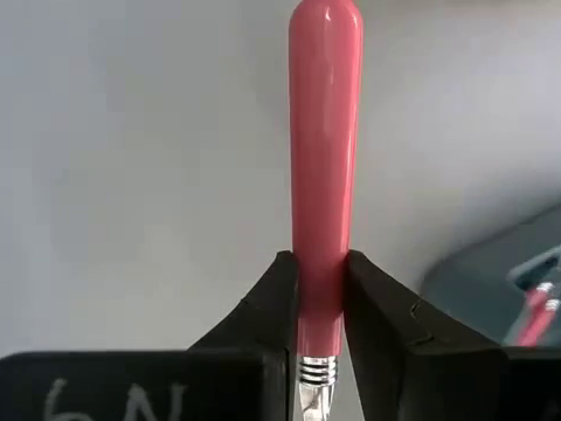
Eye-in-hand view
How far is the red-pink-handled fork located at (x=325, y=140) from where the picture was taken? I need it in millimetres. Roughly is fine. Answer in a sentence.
The camera is 96 millimeters from the red-pink-handled fork located at (x=325, y=140).
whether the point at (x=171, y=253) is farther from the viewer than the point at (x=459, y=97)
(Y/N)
N
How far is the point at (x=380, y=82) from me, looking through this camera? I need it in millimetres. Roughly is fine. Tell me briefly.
About 205 millimeters.
